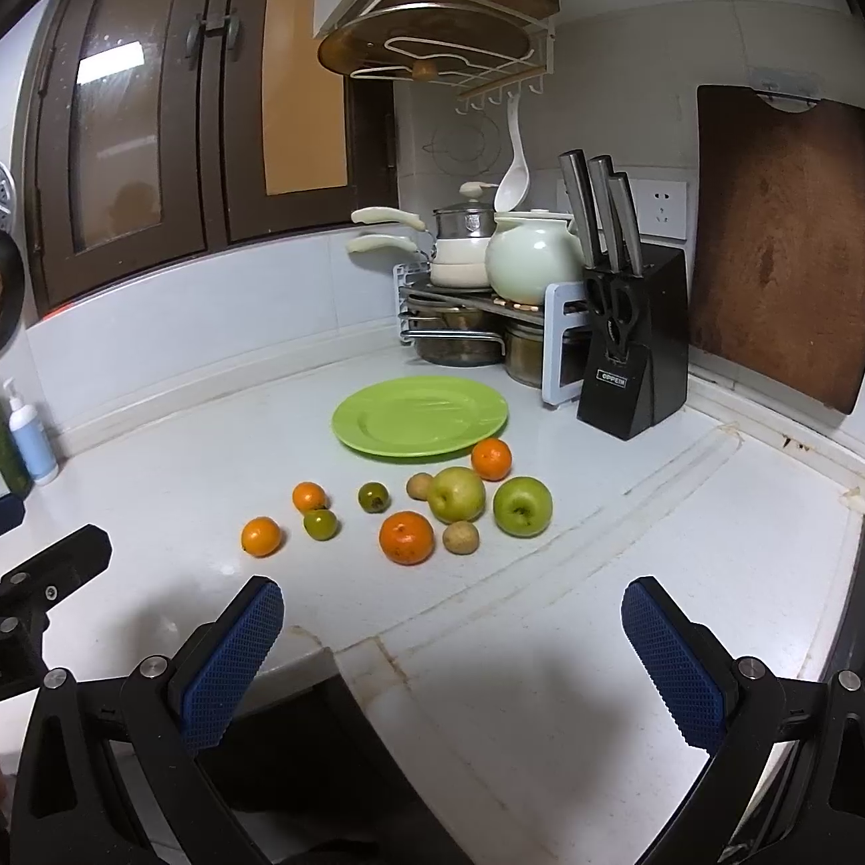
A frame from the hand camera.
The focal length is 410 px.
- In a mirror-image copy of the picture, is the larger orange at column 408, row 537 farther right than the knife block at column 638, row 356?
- yes
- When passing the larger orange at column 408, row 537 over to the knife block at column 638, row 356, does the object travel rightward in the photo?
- yes
